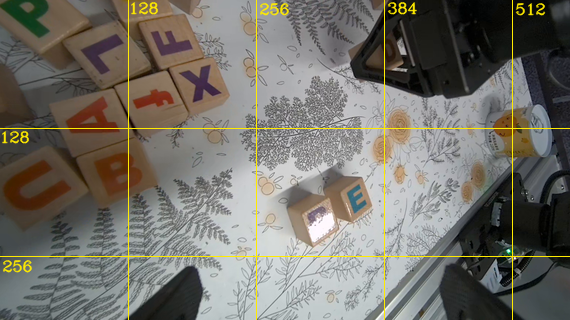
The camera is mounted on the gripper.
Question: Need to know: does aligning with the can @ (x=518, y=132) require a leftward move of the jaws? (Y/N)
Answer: N

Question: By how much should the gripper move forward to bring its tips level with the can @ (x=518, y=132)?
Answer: 275 millimetres

